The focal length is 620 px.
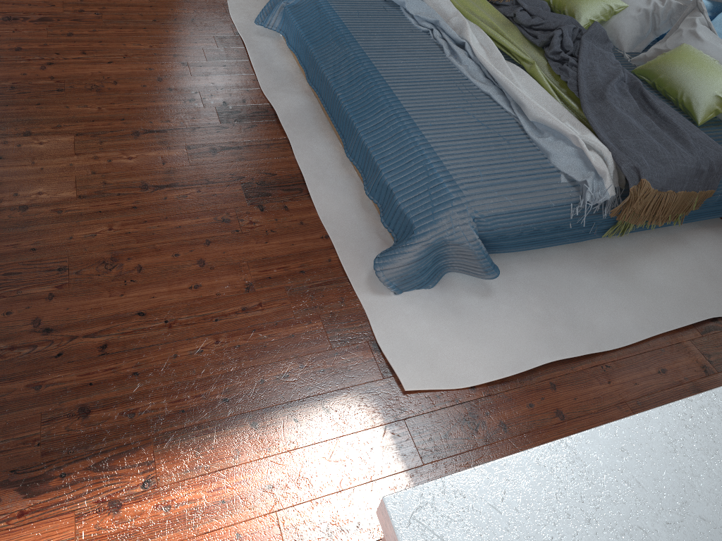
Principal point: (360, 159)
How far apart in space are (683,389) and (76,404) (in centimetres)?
184

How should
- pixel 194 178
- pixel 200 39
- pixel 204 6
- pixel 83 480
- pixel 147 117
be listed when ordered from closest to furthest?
pixel 83 480 → pixel 194 178 → pixel 147 117 → pixel 200 39 → pixel 204 6

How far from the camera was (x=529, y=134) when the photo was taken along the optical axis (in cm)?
246

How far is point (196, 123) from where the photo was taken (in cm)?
266

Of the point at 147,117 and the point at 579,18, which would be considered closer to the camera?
the point at 147,117

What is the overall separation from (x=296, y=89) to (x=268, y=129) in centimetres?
36

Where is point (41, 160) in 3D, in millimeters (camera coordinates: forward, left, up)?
(2309, 1200, -7)

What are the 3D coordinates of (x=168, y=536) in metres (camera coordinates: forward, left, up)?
(1.41, 0.44, -0.87)

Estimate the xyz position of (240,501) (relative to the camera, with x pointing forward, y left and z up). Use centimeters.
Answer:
(150, 29, -84)

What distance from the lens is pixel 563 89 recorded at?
273 centimetres

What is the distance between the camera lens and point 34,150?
2.35 m

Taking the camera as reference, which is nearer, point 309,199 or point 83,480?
point 83,480

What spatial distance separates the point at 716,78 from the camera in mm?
2811

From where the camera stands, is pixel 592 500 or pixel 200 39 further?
pixel 200 39

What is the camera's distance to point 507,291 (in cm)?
217

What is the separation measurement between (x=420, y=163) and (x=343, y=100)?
545mm

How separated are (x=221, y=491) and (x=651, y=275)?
1.75 meters

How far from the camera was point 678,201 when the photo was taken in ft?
7.82

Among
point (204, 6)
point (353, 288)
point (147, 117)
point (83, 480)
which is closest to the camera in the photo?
point (83, 480)

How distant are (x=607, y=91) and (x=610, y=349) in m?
1.07

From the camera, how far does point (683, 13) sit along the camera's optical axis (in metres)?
3.26

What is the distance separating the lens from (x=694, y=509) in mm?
759

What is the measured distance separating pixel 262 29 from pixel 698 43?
2.25 m
